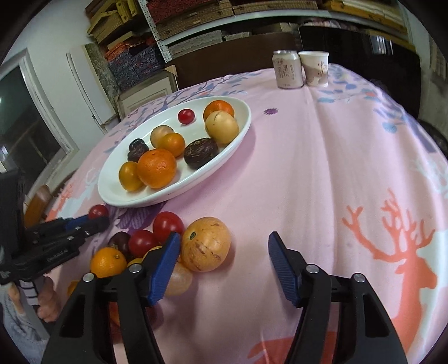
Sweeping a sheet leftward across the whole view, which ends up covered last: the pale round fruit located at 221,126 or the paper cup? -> the pale round fruit
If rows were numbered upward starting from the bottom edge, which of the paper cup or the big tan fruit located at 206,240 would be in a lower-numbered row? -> the big tan fruit
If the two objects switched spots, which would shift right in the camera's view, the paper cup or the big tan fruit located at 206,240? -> the big tan fruit
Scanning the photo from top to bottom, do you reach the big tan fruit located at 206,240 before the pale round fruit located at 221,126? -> no
